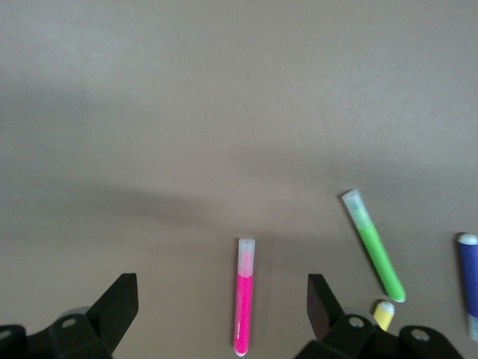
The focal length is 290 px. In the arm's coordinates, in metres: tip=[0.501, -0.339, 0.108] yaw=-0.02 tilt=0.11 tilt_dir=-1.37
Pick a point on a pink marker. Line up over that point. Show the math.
Pink marker: pixel (246, 244)
Going straight down, the gripper lands at: (227, 224)
Gap right in the image ≈ 0.018 m
Gap up in the image ≈ -0.020 m
Image right, in the arm's axes = (cos(yaw), sin(yaw)) = (cos(-0.02), sin(-0.02)) = (1.000, -0.020)
Image up, in the arm's axes = (-sin(yaw), cos(yaw)) = (0.020, 1.000)
Move = gap right · image right + gap up · image up = 0.018 · (1.000, -0.020) + (-0.020) · (0.020, 1.000) = (0.018, -0.020) m
Goal = tip + move = (0.501, -0.339) + (0.018, -0.020) = (0.519, -0.359) m
Distance to move = √(0.018² + (-0.020)²) = 0.027 m
Lined up already (within 0.02 m)? 0.027 ≥ 0.02, so no
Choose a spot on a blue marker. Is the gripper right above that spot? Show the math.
Blue marker: pixel (467, 241)
Going straight down, the gripper lands at: (227, 224)
Gap right in the image ≈ 0.238 m
Gap up in the image ≈ -0.023 m
Image right, in the arm's axes = (cos(yaw), sin(yaw)) = (cos(-0.02), sin(-0.02)) = (1.000, -0.020)
Image up, in the arm's axes = (-sin(yaw), cos(yaw)) = (0.020, 1.000)
Move = gap right · image right + gap up · image up = 0.238 · (1.000, -0.020) + (-0.023) · (0.020, 1.000) = (0.238, -0.028) m
Goal = tip + move = (0.501, -0.339) + (0.238, -0.028) = (0.739, -0.367) m
Distance to move = √(0.238² + (-0.028)²) = 0.240 m
Lined up (within 0.02 m)? 0.240 ≥ 0.02, so no
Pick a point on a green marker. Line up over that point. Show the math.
Green marker: pixel (359, 213)
Going straight down, the gripper lands at: (227, 224)
Gap right in the image ≈ 0.125 m
Gap up in the image ≈ 0.009 m
Image right, in the arm's axes = (cos(yaw), sin(yaw)) = (cos(-0.02), sin(-0.02)) = (1.000, -0.020)
Image up, in the arm's axes = (-sin(yaw), cos(yaw)) = (0.020, 1.000)
Move = gap right · image right + gap up · image up = 0.125 · (1.000, -0.020) + 0.009 · (0.020, 1.000) = (0.125, 0.006) m
Goal = tip + move = (0.501, -0.339) + (0.125, 0.006) = (0.626, -0.333) m
Distance to move = √(0.125² + 0.006²) = 0.125 m
Lined up already (within 0.02 m)? 0.125 ≥ 0.02, so no
